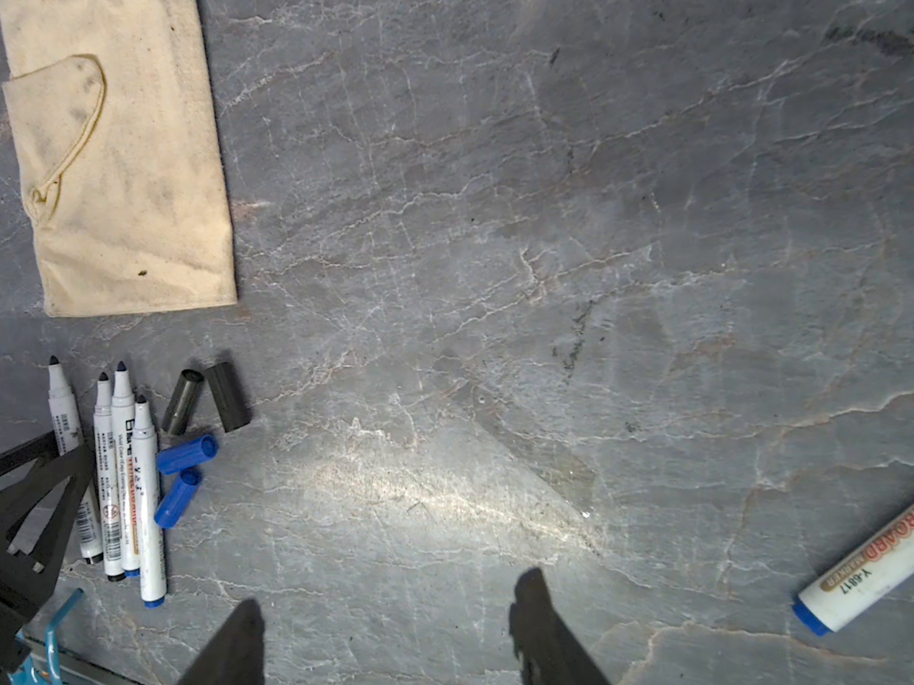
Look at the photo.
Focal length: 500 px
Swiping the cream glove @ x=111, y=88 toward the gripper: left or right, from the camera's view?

Right.

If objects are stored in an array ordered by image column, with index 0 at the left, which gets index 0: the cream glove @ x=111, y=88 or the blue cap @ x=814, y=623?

The cream glove.

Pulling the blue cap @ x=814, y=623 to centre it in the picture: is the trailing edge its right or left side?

Right.

